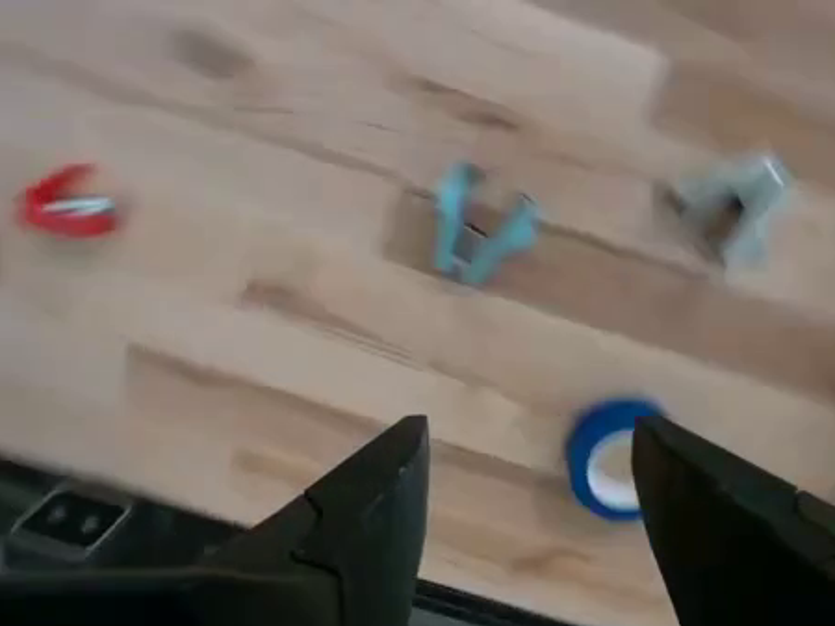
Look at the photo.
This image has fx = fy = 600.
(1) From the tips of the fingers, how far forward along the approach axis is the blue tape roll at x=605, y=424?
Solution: Moving straight along its axis, the tool tip reaches the level of the blue tape roll at x=605, y=424 after 7.6in.
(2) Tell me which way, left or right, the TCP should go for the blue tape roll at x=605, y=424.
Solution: In the photo, the blue tape roll at x=605, y=424 is found to the right of the gripper.
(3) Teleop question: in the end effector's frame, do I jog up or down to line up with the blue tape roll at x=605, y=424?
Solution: For pointing at the blue tape roll at x=605, y=424, the required vertical shift in gripper coordinates is down.
